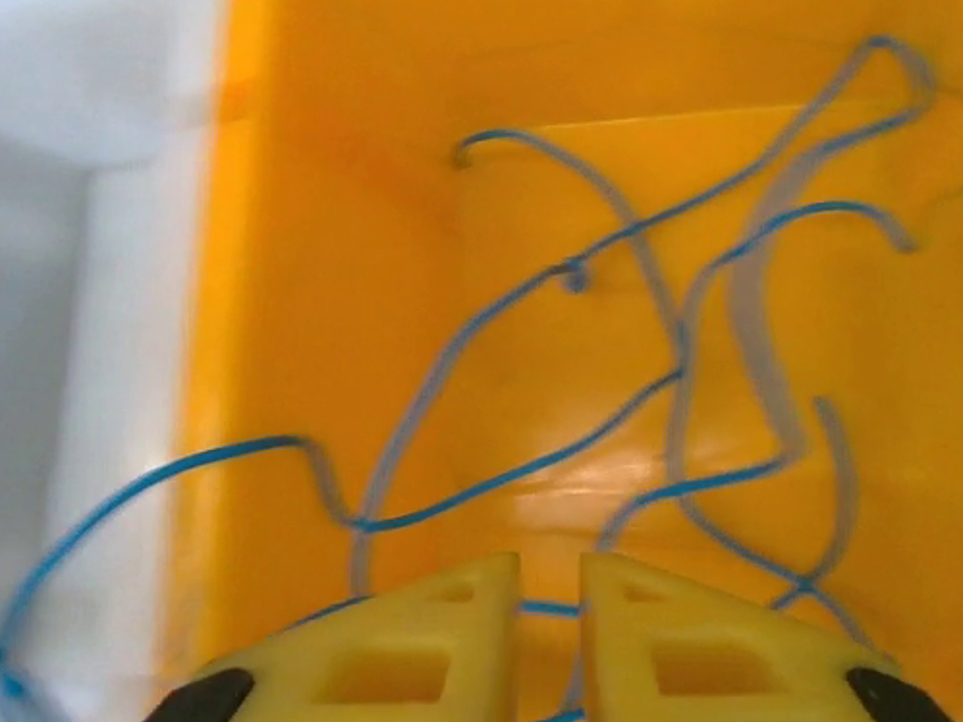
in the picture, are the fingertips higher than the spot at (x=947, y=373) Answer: No.
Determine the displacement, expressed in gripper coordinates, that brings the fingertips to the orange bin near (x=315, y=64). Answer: Left: 3.9 cm, then up: 5.3 cm, then forward: 6.3 cm.
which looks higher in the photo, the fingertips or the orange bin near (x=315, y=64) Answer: The orange bin near (x=315, y=64).
